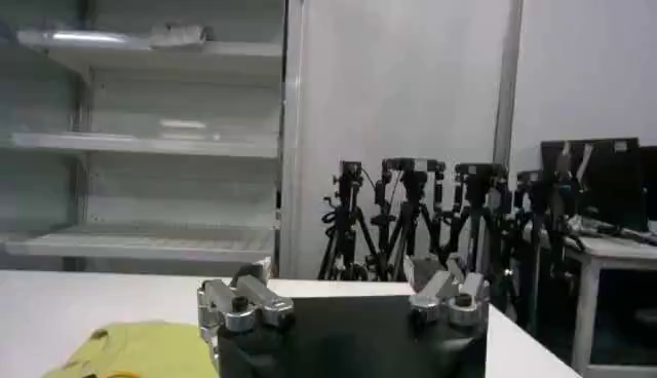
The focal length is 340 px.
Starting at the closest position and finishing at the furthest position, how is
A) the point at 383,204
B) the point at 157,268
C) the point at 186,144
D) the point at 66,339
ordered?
1. the point at 66,339
2. the point at 186,144
3. the point at 383,204
4. the point at 157,268

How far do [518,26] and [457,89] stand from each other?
0.471 m

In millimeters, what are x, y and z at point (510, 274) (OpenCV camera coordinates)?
(635, 282, 1204)

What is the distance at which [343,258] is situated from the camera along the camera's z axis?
1.262m

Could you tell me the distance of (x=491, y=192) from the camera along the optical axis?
4.617ft

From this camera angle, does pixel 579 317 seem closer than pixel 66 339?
No

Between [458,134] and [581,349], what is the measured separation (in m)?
1.090

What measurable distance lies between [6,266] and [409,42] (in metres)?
1.925

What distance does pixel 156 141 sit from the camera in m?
1.168

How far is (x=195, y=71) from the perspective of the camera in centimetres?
141.3

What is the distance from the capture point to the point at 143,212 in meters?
1.534

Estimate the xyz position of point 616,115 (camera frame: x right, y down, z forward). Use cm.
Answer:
(155.9, -43.8, 184.6)

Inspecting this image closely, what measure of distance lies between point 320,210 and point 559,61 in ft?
4.947

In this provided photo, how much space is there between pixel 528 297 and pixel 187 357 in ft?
4.296

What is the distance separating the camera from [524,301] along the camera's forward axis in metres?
1.336

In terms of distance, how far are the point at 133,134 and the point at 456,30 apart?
167.0 centimetres

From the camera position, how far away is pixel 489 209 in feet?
4.528

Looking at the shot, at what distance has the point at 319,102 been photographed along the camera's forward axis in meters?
1.730

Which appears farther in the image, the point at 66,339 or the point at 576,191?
the point at 576,191

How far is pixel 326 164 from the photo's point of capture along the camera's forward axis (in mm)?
1753

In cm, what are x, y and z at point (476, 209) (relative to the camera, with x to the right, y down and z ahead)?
(58.8, 5.5, 138.2)

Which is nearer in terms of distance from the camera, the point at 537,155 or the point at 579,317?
the point at 579,317

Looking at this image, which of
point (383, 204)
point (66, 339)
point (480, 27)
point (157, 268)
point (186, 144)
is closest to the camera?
point (66, 339)
